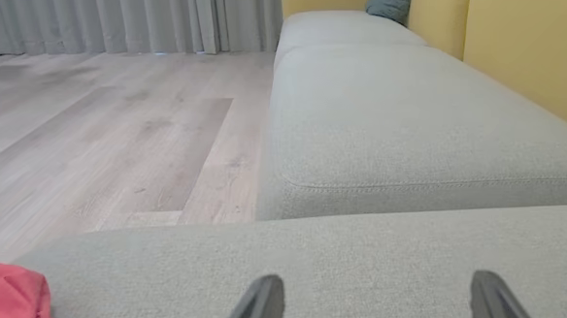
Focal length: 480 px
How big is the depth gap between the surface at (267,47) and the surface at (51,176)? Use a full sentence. Relative to the camera, the surface at (267,47) is deeper than the surface at (51,176) by 217 cm.
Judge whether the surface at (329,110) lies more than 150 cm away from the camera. No
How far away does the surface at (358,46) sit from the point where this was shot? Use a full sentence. The image puts the surface at (358,46) at a depth of 153 cm.
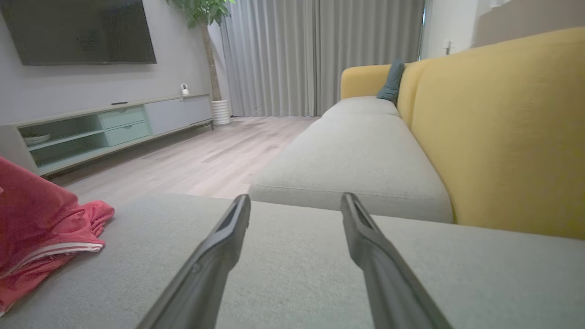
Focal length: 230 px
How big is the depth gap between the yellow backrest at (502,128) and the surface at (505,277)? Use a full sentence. Relative to the camera, the yellow backrest at (502,128) is deeper than the surface at (505,277) by 14 cm.
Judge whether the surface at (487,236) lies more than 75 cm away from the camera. No
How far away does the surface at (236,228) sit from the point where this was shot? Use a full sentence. The image puts the surface at (236,228) at a depth of 9 cm.
